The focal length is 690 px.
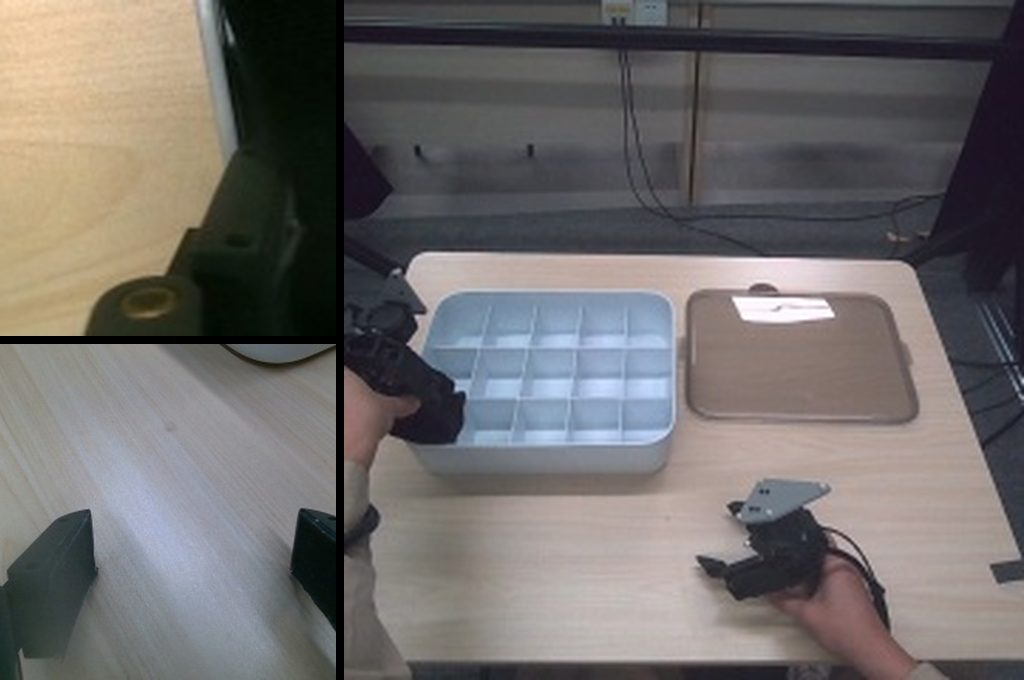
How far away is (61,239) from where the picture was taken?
0.644 ft

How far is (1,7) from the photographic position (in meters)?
0.19

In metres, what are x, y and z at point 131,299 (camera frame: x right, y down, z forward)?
(-0.003, 0.014, 0.075)

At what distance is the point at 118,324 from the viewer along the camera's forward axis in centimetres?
7.1

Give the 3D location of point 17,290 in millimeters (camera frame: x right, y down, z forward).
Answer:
(-39, 33, 201)

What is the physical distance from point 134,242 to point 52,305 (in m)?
0.03

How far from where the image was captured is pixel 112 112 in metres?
0.19

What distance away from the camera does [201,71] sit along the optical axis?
183 mm

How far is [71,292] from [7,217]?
2.6 cm

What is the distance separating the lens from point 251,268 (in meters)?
0.07

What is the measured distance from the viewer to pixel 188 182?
0.19 metres

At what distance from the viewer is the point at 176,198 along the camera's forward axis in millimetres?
189

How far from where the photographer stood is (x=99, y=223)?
19.4 centimetres

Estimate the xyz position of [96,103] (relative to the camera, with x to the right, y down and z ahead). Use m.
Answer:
(-0.017, -0.017, 0.189)

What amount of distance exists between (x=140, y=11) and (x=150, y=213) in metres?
0.05
